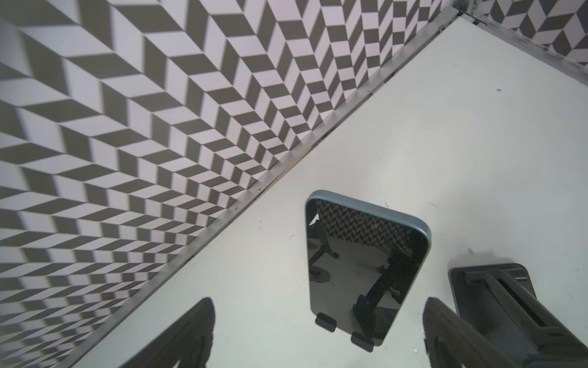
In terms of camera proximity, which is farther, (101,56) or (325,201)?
(101,56)

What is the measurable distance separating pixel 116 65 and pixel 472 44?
1.338ft

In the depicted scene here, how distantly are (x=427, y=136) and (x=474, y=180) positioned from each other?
0.08 metres

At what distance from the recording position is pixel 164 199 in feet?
0.88

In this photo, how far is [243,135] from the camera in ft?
0.91

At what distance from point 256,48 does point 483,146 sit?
28.1cm

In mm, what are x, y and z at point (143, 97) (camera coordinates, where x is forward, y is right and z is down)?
(182, -155, -82)

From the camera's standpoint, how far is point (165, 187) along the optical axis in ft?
0.84

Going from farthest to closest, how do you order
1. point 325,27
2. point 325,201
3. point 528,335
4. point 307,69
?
point 307,69, point 325,27, point 528,335, point 325,201

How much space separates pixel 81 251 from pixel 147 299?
0.18 m

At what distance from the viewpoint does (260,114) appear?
0.27 metres

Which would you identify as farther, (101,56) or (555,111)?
(555,111)

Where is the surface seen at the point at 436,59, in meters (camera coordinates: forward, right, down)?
(0.296, 0.175, -0.184)

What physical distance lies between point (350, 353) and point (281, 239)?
15.9 centimetres

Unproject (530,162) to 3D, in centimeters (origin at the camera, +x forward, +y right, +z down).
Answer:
(22.9, 24.2, -3.6)

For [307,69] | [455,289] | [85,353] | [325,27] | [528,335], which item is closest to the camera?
[528,335]

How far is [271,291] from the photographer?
292 mm

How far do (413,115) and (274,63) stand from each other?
0.20 meters

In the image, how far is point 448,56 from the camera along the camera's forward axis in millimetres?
291

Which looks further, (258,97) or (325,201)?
(258,97)

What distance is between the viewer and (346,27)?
261 mm

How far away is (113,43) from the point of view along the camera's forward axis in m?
0.15

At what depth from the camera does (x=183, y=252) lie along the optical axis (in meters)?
0.36
